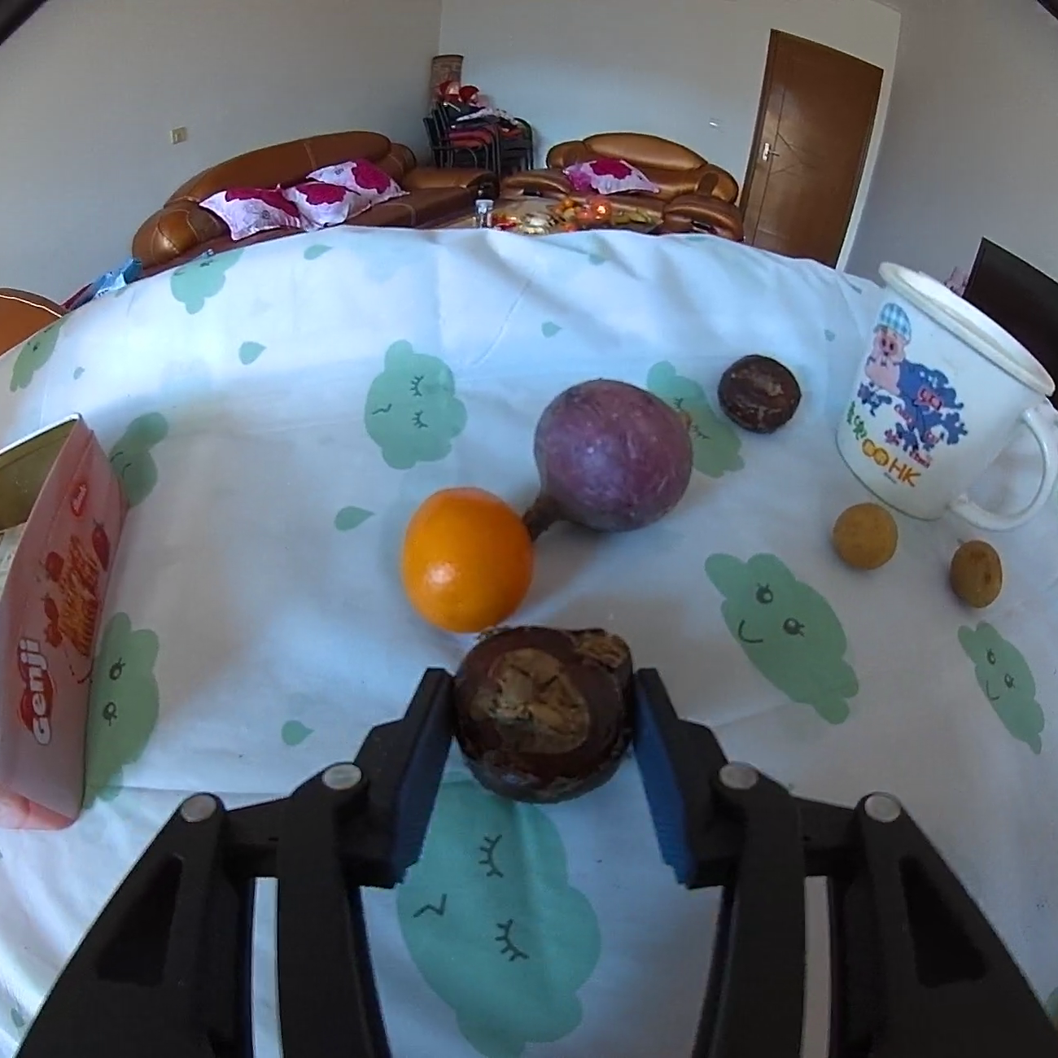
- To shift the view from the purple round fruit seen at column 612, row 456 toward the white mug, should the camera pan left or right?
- right
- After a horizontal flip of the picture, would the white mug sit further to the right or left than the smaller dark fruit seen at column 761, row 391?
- left
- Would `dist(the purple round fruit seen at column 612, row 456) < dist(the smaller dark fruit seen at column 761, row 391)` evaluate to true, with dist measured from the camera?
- yes
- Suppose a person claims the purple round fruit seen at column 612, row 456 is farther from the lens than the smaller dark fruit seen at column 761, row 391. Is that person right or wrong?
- wrong
